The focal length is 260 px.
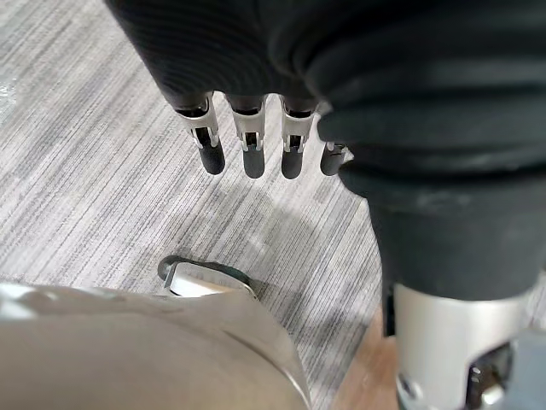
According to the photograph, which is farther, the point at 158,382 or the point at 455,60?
the point at 158,382

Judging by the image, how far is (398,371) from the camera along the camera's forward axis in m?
0.066

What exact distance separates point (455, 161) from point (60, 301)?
0.153m

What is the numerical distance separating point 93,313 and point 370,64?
0.137m

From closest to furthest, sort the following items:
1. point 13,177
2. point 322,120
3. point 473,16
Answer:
point 473,16 → point 322,120 → point 13,177

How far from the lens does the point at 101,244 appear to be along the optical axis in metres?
0.479

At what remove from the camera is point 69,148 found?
49.2 centimetres

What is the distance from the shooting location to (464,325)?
53mm

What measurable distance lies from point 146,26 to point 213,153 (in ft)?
0.341

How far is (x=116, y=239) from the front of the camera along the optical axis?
1.586 feet

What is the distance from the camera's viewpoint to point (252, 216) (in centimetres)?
52.4

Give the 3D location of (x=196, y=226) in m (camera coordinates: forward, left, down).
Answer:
(0.505, 0.166, 0.026)

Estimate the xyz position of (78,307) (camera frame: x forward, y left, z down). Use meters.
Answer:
(0.113, 0.090, 0.041)

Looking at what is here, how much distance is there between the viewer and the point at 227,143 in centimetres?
53.6

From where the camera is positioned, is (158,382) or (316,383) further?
(316,383)

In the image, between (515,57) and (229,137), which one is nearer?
(515,57)

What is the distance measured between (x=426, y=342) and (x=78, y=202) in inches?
23.47

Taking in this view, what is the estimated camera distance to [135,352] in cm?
10.0

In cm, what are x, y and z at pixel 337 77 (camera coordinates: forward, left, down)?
(5.3, -1.2, -2.8)

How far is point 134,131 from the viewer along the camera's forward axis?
1.678 feet

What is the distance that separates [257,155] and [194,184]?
0.365m

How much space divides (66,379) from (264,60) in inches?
4.41

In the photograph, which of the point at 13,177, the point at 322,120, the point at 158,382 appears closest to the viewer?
the point at 322,120
